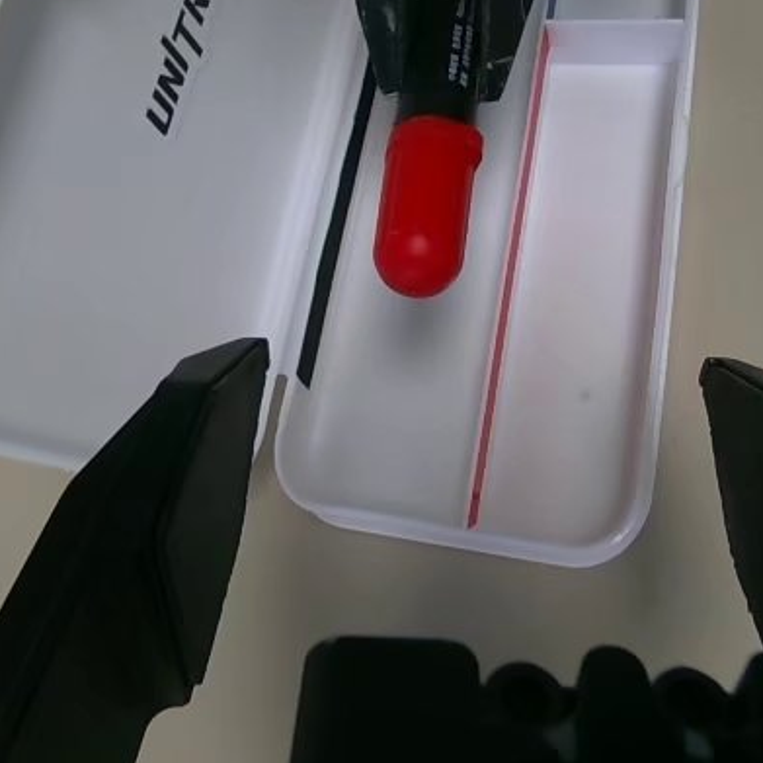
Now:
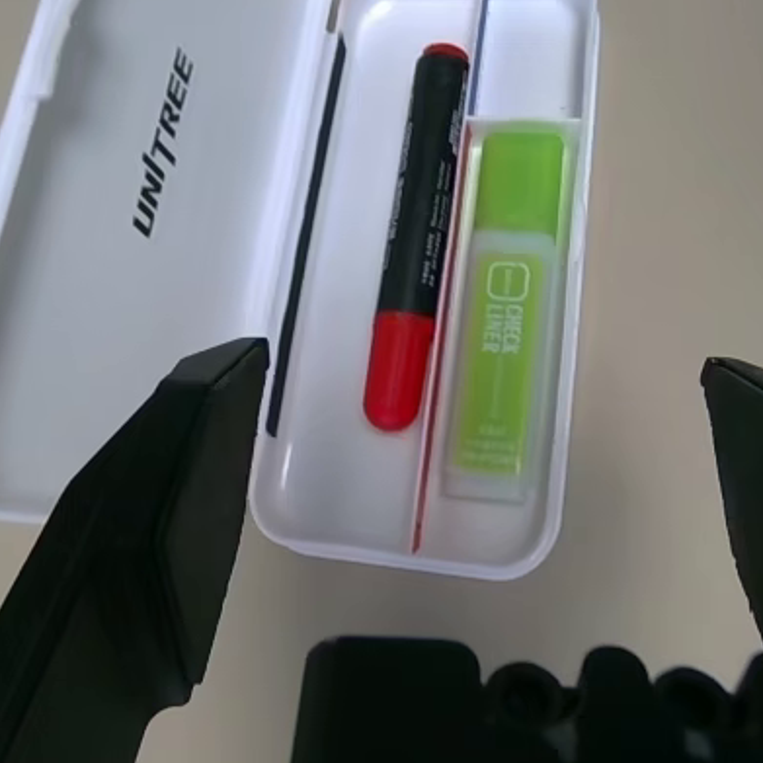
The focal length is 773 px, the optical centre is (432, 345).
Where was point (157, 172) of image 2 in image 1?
[178, 61]
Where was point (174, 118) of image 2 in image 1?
[202, 2]
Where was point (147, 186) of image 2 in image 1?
[166, 75]
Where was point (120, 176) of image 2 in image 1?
[132, 58]
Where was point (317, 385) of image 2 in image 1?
[360, 330]
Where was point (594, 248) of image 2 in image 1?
[695, 176]
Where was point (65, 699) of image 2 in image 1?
on the gripper
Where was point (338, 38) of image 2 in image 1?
out of view
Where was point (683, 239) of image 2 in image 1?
out of view
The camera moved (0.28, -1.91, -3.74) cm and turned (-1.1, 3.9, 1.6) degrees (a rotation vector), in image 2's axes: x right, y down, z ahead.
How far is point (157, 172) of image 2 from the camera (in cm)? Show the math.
Same point in image 1: (178, 61)
Lens distortion: small
Without the rotation = (178, 61) rotated by (1.1, -3.9, -1.6) degrees = (108, 45)
Disparity in y = 45 − 172 = -127 px
Pixels from centre = 45 − 345 = -300 px
Depth = (focal length × move down − pixels from centre × move ahead) ÷ disparity = (773 × (-1.91) − (-300) × (-3.74)) ÷ (-127) = (-1476.43 − 1122) ÷ (-127) = -2598.43 ÷ (-127) = 20.5 cm
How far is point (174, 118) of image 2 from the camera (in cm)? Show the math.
Same point in image 1: (202, 2)
Lens distortion: small
Without the rotation = (202, 2) rotated by (1.1, -3.9, -1.6) degrees = (131, -17)
Disparity in y = -17 − 118 = -135 px
Pixels from centre = -17 − 345 = -362 px
Depth = (focal length × move down − pixels from centre × move ahead) ÷ disparity = (773 × (-1.91) − (-362) × (-3.74)) ÷ (-135) = (-1476.43 − 1353.88) ÷ (-135) = -2830.31 ÷ (-135) = 21.0 cm
